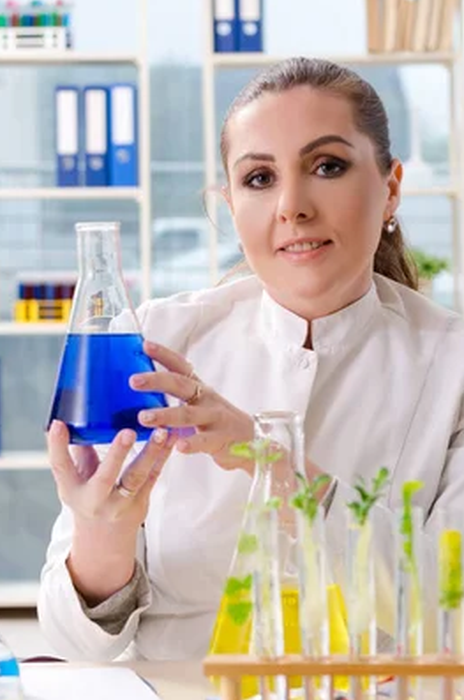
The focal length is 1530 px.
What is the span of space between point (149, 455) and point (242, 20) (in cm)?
360

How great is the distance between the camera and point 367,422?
173 centimetres

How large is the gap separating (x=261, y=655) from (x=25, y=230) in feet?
14.2

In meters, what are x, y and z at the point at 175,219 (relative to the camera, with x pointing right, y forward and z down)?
(-0.19, 5.31, -0.45)

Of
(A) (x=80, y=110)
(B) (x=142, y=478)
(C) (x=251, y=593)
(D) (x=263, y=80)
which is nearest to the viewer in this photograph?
(C) (x=251, y=593)

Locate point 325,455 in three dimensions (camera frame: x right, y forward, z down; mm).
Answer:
(105, 1714, 119)

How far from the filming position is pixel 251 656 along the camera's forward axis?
1021mm

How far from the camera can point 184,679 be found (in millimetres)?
1363

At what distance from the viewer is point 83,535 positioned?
1.46 m

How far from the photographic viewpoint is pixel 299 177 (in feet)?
5.55

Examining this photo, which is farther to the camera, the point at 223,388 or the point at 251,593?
the point at 223,388

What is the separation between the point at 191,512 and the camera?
1650mm

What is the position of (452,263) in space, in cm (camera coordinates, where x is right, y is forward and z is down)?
(74, 514, -29)

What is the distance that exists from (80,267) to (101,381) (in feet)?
0.48

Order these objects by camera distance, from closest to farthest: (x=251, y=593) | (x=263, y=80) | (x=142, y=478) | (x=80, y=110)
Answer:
(x=251, y=593)
(x=142, y=478)
(x=263, y=80)
(x=80, y=110)

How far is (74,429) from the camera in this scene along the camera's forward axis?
1.26 metres

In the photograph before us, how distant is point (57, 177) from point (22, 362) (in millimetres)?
796

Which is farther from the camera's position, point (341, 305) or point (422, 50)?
point (422, 50)

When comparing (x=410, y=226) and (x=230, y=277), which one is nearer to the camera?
(x=230, y=277)

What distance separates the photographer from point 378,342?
70.3 inches

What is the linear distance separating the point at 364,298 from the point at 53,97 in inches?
142

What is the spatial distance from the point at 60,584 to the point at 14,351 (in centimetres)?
379

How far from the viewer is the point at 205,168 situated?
520 centimetres
